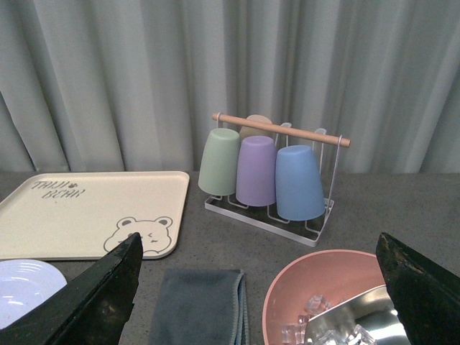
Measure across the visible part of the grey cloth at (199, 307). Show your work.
Real span ≈ 12.5 cm
Edge pixels: (155, 307), (246, 307)
Apparent span = 246 − 155 = 91 px
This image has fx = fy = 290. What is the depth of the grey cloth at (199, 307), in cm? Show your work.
Distance from the camera = focal length × real span ÷ apparent span = 290 × 12.5 ÷ 91 = 39.8 cm
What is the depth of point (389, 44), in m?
0.575
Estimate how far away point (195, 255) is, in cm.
48.3
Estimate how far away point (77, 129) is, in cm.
65.1
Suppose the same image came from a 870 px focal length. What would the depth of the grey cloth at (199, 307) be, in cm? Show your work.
Distance from the camera = focal length × real span ÷ apparent span = 870 × 12.5 ÷ 91 = 119.5 cm
